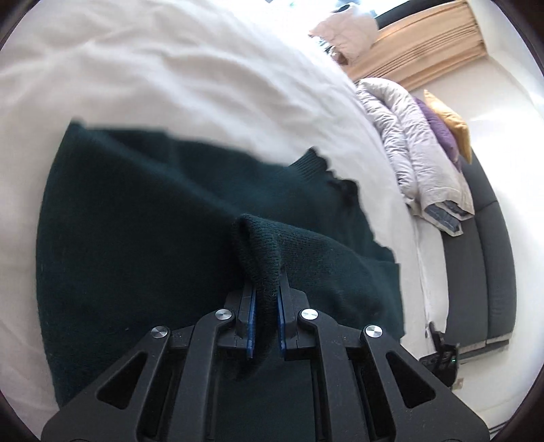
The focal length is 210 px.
Prompt: What's the distance to the dark green knit sweater at pixel (143, 217) from the camera position?
Response: 0.096 meters

Prompt: Next, the distance between the dark green knit sweater at pixel (143, 217) and the spot at pixel (345, 331).
Response: 0.107 meters

Prompt: Which has the lower depth value, the spot at pixel (345, 331) or the plain white bedsheet at pixel (176, 79)?
Response: the spot at pixel (345, 331)

Prompt: How much distance separates the camera from the spot at pixel (227, 268)?
Response: 0.123 meters

Prompt: The spot at pixel (126, 257) — depth?
Response: 0.088 meters

Prompt: The spot at pixel (206, 71) is how far from the camera?
Response: 0.204 meters

Prompt: What is the true 3D distance from the spot at pixel (126, 257) to the plain white bedsheet at pixel (176, 79)?
Response: 0.191 meters

Prompt: From the camera, how far is the spot at pixel (403, 101)?
Response: 0.832 meters

